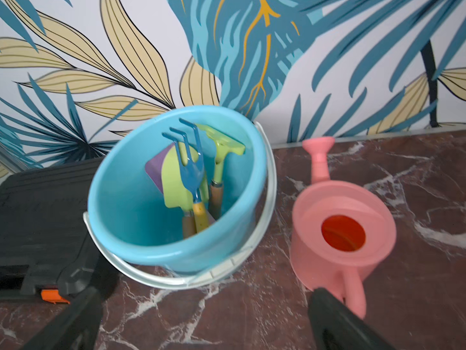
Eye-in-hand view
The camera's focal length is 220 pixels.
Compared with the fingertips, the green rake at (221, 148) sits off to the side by 23 mm to the right.
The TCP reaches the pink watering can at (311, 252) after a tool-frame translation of 112 mm to the right, 83 mm down and 109 mm forward.
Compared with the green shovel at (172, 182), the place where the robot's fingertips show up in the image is lower.
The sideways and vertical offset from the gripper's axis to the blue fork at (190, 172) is 22 mm to the left and 52 mm down.
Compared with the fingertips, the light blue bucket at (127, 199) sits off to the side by 111 mm to the left.
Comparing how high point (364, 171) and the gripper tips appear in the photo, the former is higher.
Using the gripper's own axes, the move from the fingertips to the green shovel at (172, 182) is 51 mm to the left, 74 mm down and 240 mm forward.
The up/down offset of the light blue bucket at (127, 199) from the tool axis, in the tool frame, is 81 mm down.
